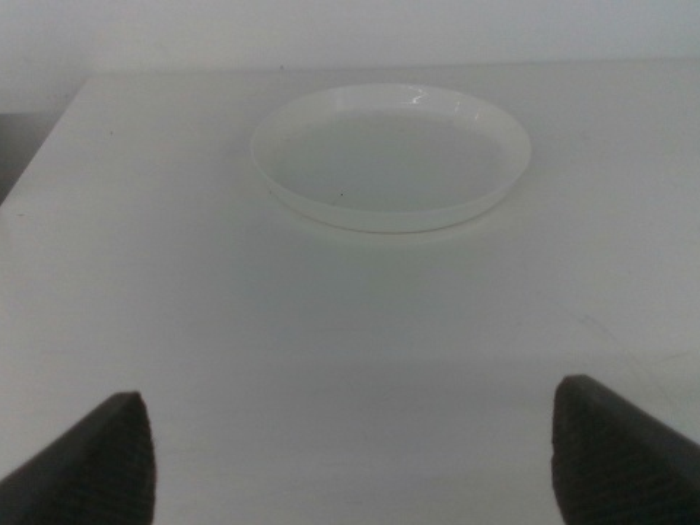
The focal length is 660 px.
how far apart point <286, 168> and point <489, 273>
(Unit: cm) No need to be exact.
16 centimeters
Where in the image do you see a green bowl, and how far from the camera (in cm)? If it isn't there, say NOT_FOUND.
NOT_FOUND
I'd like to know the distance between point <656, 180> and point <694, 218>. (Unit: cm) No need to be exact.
5 centimeters
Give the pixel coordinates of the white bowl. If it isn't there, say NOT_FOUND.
<391, 155>
